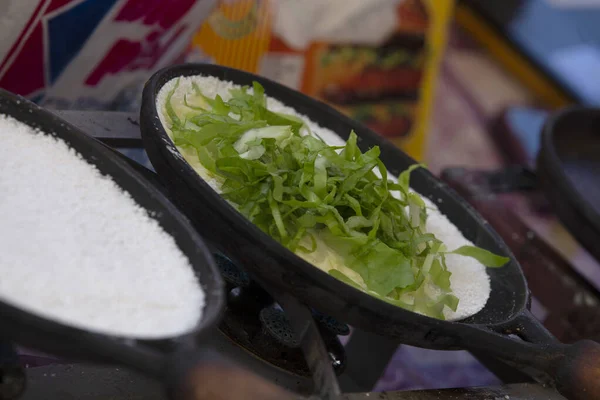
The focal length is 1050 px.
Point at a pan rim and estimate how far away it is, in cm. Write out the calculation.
Location: (266, 240)
Endpoints: (143, 96), (509, 321)
Size in pixels = √((509 − 143)² + (321 − 96)²) = 430 px
Physical size ≈ 18.6 cm
Distance from the camera = focal length × physical size ÷ size in pixels = 1050 × 18.6 ÷ 430 = 45.4 cm
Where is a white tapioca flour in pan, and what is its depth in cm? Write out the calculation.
Location: (438, 222)
Endpoints: (165, 84), (489, 288)
Size in pixels = √((489 − 165)² + (288 − 84)²) = 383 px
Physical size ≈ 19.1 cm
Distance from the camera = focal length × physical size ÷ size in pixels = 1050 × 19.1 ÷ 383 = 52.4 cm
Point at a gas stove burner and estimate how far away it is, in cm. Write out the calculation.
Location: (271, 324)
Endpoints: (214, 256), (340, 372)
Size in pixels = √((340 − 214)² + (372 − 256)²) = 171 px
Physical size ≈ 8.2 cm
Distance from the camera = focal length × physical size ÷ size in pixels = 1050 × 8.2 ÷ 171 = 50.4 cm
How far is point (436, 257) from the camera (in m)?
0.504
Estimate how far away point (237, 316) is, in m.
0.507
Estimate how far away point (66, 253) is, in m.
0.408
